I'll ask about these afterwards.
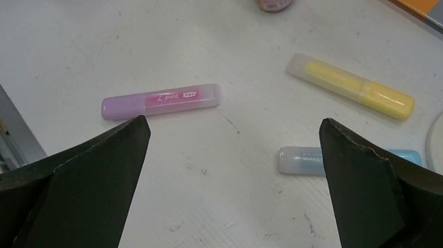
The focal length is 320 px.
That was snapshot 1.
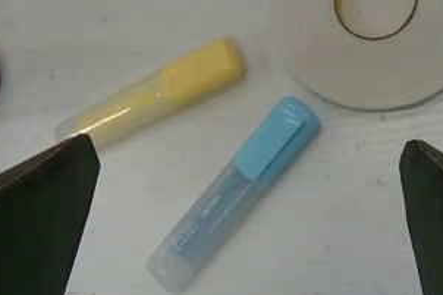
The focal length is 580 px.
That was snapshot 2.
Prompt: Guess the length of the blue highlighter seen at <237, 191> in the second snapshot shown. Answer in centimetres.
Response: 12.1

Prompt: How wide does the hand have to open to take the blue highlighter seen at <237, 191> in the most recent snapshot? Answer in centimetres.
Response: 2.3

